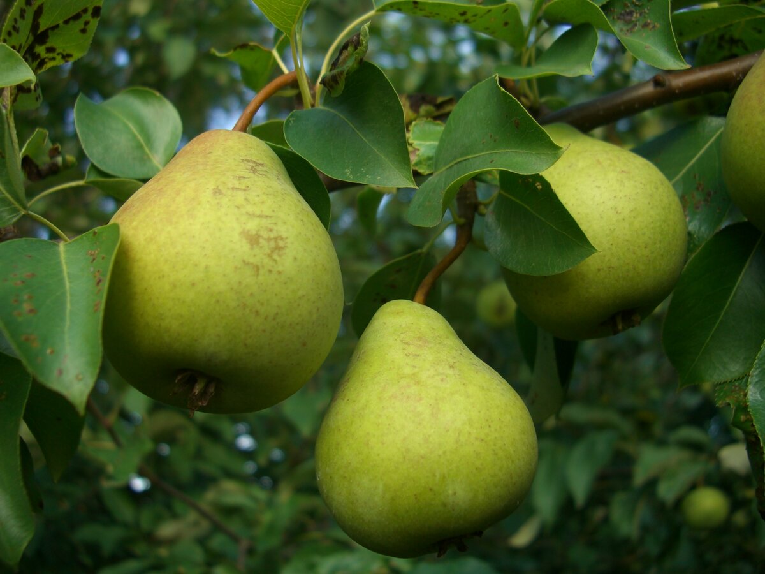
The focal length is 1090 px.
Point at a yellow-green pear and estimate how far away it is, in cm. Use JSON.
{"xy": [220, 282], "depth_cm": 33.3}
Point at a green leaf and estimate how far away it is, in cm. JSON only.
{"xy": [482, 148], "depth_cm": 38.6}
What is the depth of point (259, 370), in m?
0.348
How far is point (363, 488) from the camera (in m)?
0.354
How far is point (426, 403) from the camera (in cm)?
35.6
